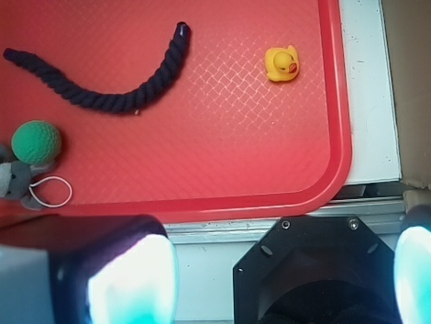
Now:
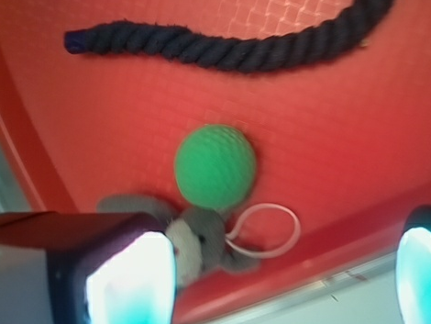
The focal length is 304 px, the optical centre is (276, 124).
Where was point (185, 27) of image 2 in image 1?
[59, 70]
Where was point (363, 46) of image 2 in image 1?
[138, 114]
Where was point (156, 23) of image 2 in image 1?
[48, 62]
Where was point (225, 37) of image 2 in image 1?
[74, 82]
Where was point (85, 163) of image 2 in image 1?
out of view
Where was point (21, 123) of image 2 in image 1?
out of view
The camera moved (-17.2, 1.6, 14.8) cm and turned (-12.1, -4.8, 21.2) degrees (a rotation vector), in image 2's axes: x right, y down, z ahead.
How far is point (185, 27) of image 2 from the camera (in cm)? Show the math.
In image 1: (59, 70)
Lens distortion: too large to triangulate
Depth ≈ 17.9 cm
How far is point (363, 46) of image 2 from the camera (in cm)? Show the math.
In image 1: (138, 114)
Lens distortion: small
Corrected for the turn = (138, 114) rotated by (12.1, 4.8, -21.2) degrees = (160, 97)
Disparity in x = 160 - 363 = -203 px
Pixels from centre = 160 - 276 = -116 px
Depth = (focal length * move right - pixels from centre * move ahead) / disparity = (304 * (-17.2) - (-116) * 14.8) / (-203) = (-5228.8 - (-1716.8)) / (-203) = -3512 / (-203) = 17.3 cm
